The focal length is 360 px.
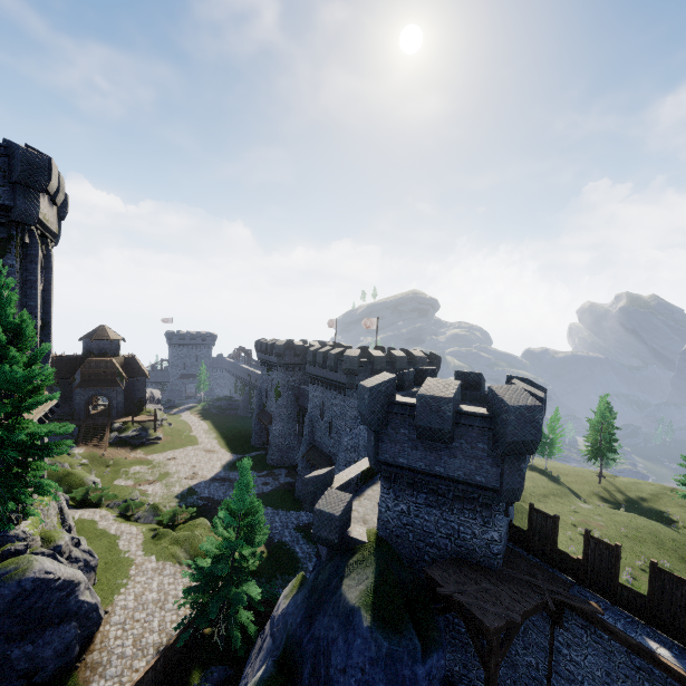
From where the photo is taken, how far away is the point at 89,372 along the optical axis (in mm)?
52799

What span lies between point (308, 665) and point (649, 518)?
53.0 metres

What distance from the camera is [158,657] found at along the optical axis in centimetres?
1752

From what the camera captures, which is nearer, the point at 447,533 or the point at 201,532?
the point at 447,533

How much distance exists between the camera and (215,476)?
44615 millimetres

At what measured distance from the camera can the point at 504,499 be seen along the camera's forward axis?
12495 mm

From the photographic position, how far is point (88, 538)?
88.5ft

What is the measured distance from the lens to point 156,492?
39425mm

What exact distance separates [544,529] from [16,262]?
92.3 feet

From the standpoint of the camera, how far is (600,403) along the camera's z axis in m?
58.6

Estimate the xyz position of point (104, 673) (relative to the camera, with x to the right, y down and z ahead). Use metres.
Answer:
(-12.07, 16.78, 17.87)

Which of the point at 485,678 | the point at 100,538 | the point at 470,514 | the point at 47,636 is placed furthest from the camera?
the point at 100,538

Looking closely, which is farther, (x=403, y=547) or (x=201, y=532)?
(x=201, y=532)

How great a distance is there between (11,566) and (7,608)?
5.38ft

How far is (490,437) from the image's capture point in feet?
41.6

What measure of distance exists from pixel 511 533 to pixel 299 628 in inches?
385

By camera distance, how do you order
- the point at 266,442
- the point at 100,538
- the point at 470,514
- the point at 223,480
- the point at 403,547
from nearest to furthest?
the point at 470,514
the point at 403,547
the point at 100,538
the point at 223,480
the point at 266,442

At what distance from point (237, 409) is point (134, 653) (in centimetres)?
6126

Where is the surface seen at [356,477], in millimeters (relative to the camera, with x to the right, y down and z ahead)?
(832, 8311, 21606)

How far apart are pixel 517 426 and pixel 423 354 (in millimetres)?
24711

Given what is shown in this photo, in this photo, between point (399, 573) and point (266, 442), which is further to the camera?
point (266, 442)

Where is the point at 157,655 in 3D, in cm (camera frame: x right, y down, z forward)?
(-921, 1563, 1760)

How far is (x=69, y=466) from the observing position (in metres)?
39.9
